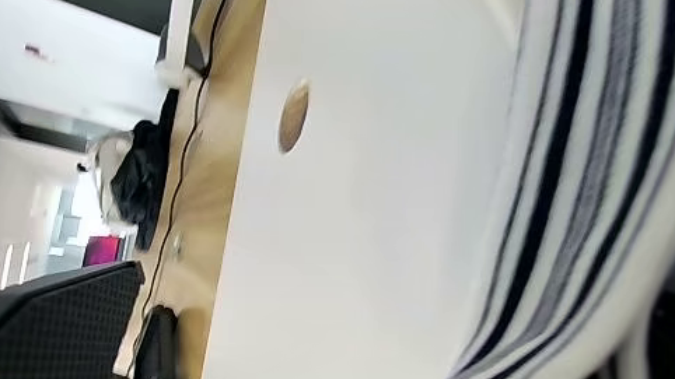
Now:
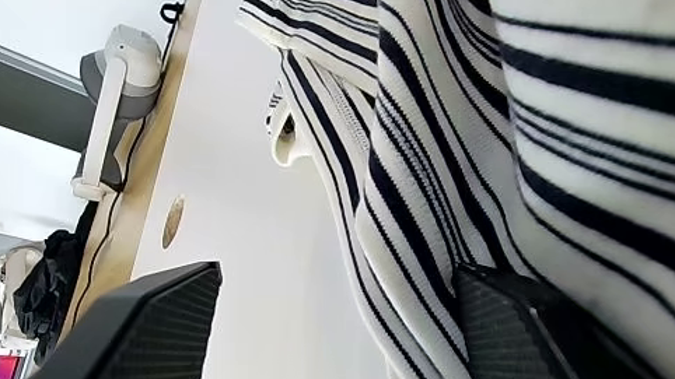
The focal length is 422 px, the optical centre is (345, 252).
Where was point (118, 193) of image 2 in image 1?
[203, 79]
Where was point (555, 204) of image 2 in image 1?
out of view
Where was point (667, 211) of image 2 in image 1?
out of view
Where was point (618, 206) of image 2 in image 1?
out of view
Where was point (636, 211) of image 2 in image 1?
out of view
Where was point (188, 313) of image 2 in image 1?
on the gripper
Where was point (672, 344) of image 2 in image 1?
out of view
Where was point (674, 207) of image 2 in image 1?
out of view
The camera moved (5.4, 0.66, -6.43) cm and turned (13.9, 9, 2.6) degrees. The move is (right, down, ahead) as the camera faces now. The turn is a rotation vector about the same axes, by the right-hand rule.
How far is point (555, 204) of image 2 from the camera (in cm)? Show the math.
Same point in image 1: out of view, so can't triangulate
Depth by eye: about 8.4 cm
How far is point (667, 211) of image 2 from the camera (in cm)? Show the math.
Same point in image 1: out of view, so can't triangulate
Depth by eye: about 7.3 cm
